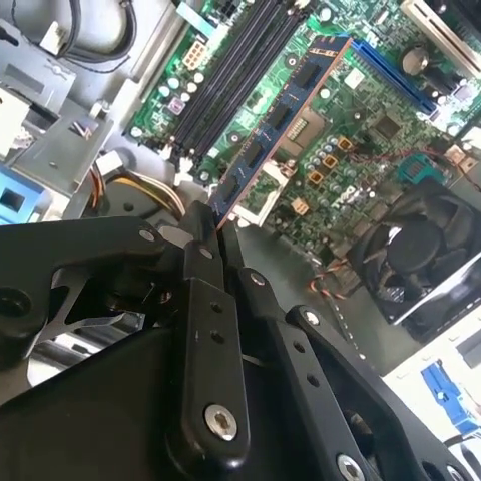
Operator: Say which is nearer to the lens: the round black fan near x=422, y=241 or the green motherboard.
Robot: The round black fan.
